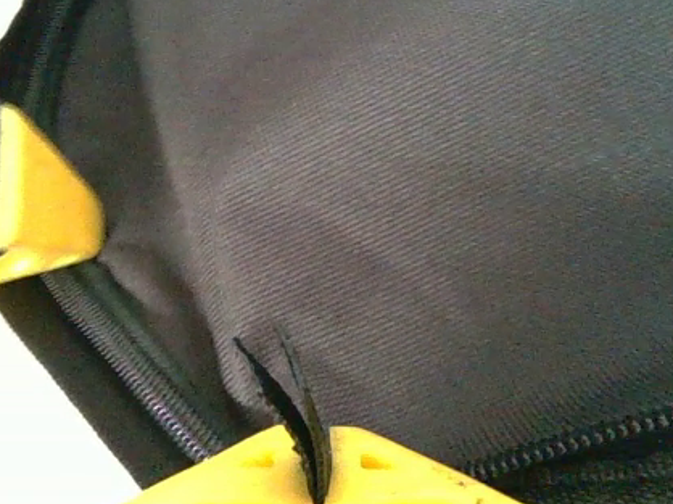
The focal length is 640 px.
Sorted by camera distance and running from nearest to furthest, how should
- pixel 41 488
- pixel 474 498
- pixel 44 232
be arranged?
1. pixel 474 498
2. pixel 44 232
3. pixel 41 488

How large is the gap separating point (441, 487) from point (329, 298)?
5.9 centimetres

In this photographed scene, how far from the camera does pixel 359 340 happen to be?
0.415ft

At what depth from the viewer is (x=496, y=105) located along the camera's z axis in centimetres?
12.0

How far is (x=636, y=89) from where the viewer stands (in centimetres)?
11.5

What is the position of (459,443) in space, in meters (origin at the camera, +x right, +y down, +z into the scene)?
(0.023, 0.036, 0.120)

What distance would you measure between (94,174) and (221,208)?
0.06 meters

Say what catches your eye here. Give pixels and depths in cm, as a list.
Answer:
- zipper [639, 433]: 10.8 cm

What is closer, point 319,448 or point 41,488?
point 319,448

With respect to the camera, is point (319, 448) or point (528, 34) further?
point (528, 34)

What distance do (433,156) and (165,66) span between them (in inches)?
3.10

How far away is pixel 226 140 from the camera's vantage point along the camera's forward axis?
0.460ft

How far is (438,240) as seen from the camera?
12.2 cm

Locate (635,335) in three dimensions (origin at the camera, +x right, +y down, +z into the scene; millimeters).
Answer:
(53, 15, 115)

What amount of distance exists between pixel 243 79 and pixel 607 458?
4.16 inches

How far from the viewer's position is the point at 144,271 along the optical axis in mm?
163

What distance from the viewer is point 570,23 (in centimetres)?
11.7

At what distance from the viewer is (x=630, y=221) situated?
115mm
